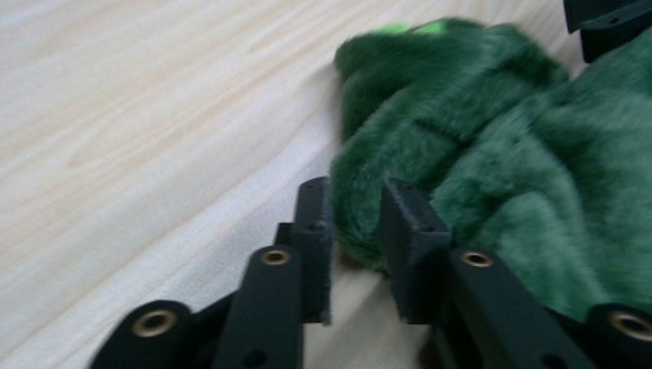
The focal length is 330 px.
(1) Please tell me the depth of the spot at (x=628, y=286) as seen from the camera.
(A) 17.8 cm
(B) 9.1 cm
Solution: B
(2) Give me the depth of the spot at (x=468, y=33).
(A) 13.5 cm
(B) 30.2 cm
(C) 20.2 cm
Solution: A
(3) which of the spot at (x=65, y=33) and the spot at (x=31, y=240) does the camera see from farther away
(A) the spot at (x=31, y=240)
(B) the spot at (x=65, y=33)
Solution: B
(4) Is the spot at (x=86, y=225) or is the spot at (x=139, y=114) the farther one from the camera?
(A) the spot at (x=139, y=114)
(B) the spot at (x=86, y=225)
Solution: A
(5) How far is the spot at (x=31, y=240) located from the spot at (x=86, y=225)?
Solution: 1.8 cm.
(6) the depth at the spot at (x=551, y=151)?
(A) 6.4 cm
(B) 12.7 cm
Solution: B
